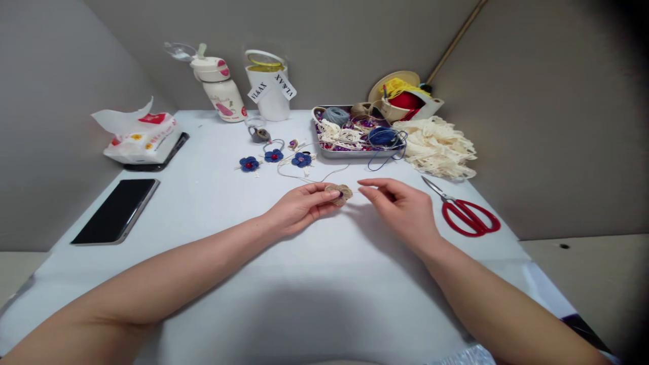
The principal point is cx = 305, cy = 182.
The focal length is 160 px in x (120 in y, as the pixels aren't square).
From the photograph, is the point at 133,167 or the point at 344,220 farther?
the point at 133,167

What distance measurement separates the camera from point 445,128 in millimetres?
366

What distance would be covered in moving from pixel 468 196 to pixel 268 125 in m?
0.55

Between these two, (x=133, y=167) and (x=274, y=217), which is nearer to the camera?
(x=274, y=217)

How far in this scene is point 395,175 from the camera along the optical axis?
363 mm

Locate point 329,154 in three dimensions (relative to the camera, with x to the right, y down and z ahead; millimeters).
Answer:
(56, -88, 374)

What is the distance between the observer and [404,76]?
0.43 metres

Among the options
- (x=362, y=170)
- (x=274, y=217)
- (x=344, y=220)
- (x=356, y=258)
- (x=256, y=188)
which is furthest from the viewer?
(x=362, y=170)

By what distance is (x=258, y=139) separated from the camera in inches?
16.38

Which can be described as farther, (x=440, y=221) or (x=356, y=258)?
(x=440, y=221)

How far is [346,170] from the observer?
0.37 m

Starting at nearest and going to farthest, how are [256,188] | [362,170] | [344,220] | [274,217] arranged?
[274,217], [344,220], [256,188], [362,170]

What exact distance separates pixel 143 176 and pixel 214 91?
31.6 cm

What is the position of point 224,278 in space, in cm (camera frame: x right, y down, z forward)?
(-11.1, 17.4, 21.5)

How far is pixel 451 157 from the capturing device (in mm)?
321

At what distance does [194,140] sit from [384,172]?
1.656 feet

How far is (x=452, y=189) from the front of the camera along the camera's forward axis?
34.2 cm

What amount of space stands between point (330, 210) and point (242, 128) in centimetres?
41.3

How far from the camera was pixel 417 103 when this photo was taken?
411mm

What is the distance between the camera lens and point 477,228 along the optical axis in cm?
28.4

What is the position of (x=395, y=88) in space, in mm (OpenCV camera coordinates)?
(251, -351, 440)

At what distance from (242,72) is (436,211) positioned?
0.60 metres

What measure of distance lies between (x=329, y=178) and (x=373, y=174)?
103 mm
